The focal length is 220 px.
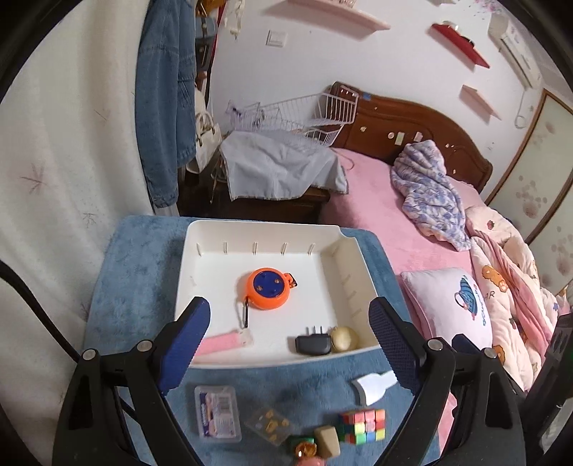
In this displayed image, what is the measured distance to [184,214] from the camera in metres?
1.16

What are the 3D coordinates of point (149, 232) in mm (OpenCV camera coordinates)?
(-302, -15, 419)

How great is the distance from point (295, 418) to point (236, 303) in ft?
0.74

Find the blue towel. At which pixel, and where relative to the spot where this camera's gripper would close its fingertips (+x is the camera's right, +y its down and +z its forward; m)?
(136, 272), offset (-0.292, 0.030, 0.222)

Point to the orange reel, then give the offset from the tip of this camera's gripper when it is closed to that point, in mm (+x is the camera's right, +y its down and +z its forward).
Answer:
(267, 289), offset (-33, 49, 235)

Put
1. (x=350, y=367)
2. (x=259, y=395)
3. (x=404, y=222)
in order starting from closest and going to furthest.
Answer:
(x=259, y=395) → (x=350, y=367) → (x=404, y=222)

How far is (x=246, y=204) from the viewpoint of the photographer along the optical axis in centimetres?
93.5

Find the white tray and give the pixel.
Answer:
[359,258]

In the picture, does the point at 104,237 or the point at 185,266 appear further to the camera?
the point at 104,237

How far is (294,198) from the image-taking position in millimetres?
916

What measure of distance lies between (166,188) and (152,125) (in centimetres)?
21.0

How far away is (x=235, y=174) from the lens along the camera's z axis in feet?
2.61

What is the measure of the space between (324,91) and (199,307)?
48.75 inches

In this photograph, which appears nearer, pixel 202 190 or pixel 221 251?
pixel 221 251

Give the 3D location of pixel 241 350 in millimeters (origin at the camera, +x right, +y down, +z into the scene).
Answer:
(-73, 179, 317)

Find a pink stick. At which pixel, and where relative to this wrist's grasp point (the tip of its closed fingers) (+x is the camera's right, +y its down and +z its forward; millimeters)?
(224, 341), offset (-95, 120, 170)

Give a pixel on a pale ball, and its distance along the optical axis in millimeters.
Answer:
(345, 339), 347 millimeters

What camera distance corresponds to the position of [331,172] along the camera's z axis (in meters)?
0.91

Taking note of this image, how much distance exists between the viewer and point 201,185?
113.4cm

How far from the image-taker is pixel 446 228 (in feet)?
2.65

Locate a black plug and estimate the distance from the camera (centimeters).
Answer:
[312,344], 32.5 centimeters

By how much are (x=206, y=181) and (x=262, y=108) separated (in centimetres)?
50.5

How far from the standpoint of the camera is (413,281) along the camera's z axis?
585 millimetres
